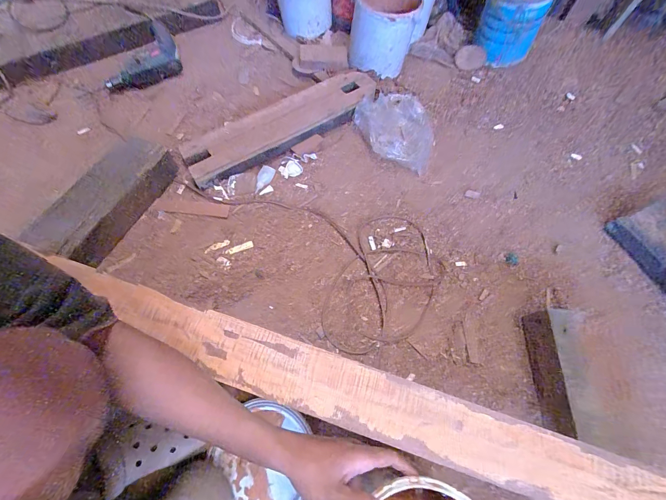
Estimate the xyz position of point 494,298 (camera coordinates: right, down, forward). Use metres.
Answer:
(0.342, 0.103, 0.617)

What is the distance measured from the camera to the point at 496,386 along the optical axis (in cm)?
54.1

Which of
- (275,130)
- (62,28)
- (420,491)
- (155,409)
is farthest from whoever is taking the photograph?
(62,28)

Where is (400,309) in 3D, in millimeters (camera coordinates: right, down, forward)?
(137, 122, 596)

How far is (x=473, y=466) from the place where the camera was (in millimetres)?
334

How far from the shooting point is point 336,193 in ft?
2.353

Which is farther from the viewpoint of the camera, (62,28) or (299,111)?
(62,28)

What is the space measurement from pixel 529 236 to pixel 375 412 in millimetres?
581

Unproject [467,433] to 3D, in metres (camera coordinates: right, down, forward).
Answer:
(0.160, 0.219, 0.347)

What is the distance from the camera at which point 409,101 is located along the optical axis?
807 millimetres

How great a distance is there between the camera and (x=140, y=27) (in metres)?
0.949

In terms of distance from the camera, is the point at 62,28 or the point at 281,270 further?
the point at 62,28

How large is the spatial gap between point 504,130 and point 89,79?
3.913 feet

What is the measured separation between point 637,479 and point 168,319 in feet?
1.934

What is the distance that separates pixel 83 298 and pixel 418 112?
81.7cm

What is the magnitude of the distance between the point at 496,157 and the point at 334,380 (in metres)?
0.736

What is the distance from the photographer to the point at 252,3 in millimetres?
1193

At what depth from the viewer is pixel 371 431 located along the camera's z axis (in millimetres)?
340

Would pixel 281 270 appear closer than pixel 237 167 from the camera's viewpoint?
Yes

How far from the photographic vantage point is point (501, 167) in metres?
0.766

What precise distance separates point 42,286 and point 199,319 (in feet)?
0.527

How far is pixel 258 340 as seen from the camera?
1.241 ft

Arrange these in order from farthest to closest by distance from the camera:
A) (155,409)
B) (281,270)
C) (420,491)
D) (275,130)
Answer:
(275,130) > (281,270) > (420,491) > (155,409)
